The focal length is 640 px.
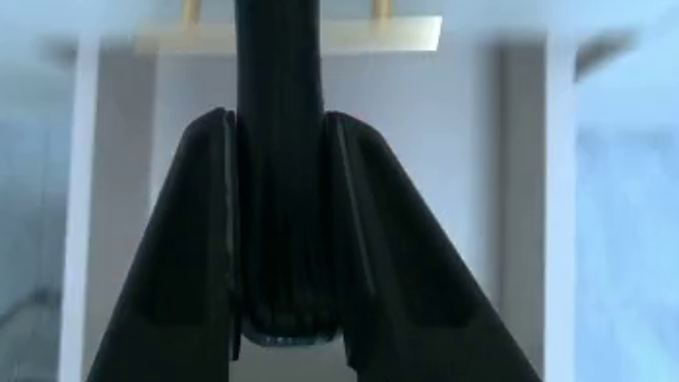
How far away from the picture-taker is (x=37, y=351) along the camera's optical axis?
71.4 cm

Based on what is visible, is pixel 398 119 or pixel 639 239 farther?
pixel 639 239

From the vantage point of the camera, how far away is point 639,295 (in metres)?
0.900

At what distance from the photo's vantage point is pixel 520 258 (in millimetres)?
502

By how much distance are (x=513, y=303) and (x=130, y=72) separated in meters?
0.351

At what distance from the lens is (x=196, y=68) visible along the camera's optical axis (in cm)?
55.4

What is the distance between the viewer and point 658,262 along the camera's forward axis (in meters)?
0.897

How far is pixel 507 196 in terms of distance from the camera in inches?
21.36

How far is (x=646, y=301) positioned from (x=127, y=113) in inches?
28.50

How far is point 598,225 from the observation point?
89.9 cm

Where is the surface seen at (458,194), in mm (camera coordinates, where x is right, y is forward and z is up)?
(98, 563, -3)

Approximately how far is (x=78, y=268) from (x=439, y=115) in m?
0.323

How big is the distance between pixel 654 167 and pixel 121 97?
71.0 cm

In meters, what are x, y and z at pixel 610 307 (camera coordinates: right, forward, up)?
(0.345, 0.902, -0.150)

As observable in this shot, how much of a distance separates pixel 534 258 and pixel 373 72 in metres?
0.208

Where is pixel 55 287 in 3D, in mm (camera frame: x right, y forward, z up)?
(-439, 928, -152)

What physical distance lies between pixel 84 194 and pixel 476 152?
32.5 cm

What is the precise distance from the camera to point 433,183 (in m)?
0.563

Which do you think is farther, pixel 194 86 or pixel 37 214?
pixel 37 214

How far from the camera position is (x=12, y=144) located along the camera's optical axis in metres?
0.909
